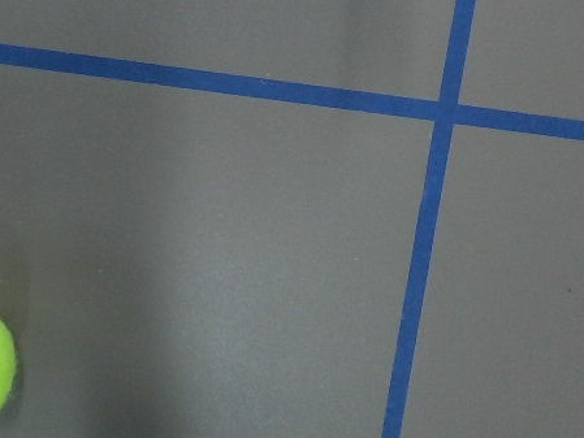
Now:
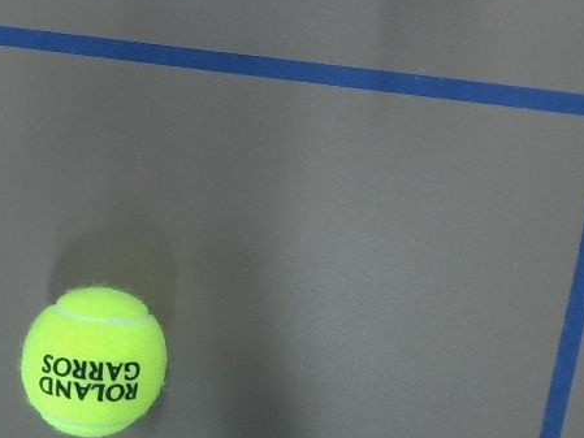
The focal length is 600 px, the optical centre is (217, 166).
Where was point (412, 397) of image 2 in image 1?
[266, 391]
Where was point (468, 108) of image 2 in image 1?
[312, 111]
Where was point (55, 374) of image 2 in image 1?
out of view
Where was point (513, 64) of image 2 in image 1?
[351, 70]
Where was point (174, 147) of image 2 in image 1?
[27, 148]
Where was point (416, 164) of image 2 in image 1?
[265, 165]
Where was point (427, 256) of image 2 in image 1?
[276, 254]
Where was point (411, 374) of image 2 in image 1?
[264, 369]
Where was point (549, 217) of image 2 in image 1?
[387, 214]
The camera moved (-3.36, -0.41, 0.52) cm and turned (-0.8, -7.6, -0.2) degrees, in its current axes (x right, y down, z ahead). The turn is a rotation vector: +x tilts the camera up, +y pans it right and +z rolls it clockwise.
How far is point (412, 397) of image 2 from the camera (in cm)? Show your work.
Match in image 1: (266, 391)
Lens distortion: small
Without the rotation = (266, 391) rotated by (0.8, 7.6, 0.2) degrees = (346, 386)
Disparity in x = 346 - 412 = -66 px
Pixels from centre = 346 - 217 = 129 px
Depth = (focal length · move right - pixels from centre · move ahead) / disparity = (600 · (-3.36) - 129 · 0.52) / (-66) = (-2016 - 67.08) / (-66) = -2083.08 / (-66) = 31.6 cm
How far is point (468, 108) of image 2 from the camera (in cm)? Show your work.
Match in image 1: (312, 111)
Lens distortion: small
Without the rotation = (312, 111) rotated by (0.8, 7.6, 0.2) degrees = (396, 101)
Disparity in x = 396 - 468 = -72 px
Pixels from centre = 396 - 217 = 179 px
Depth = (focal length · move right - pixels from centre · move ahead) / disparity = (600 · (-3.36) - 179 · 0.52) / (-72) = (-2016 - 93.08) / (-72) = -2109.08 / (-72) = 29.3 cm
